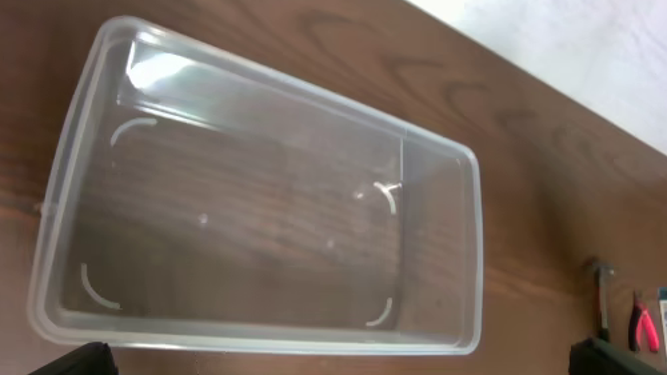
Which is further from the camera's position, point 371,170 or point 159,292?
point 371,170

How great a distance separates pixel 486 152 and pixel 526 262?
15.8cm

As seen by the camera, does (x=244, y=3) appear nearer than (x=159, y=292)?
No

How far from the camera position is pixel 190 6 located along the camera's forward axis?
1.313ft

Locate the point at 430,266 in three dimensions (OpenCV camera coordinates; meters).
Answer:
(0.096, 0.078, 0.422)

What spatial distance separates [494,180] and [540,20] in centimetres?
21.4

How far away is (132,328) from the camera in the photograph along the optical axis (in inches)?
12.41

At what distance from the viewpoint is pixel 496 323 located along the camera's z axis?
51.2 centimetres

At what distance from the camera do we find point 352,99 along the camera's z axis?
47.4cm

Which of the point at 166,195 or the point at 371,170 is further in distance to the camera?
the point at 371,170

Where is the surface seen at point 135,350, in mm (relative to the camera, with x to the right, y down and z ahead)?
(-142, 117, 314)

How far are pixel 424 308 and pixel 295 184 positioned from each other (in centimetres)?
19.5

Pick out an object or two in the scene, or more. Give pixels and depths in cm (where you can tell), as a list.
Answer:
- clear plastic container (444, 248)
- wooden table (558, 207): 63.8 cm

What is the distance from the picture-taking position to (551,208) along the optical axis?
2.061ft

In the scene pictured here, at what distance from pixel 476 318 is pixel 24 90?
386 mm

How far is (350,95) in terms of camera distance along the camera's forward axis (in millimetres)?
472

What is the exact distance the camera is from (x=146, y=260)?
33.2cm

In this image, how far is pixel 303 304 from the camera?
389 mm
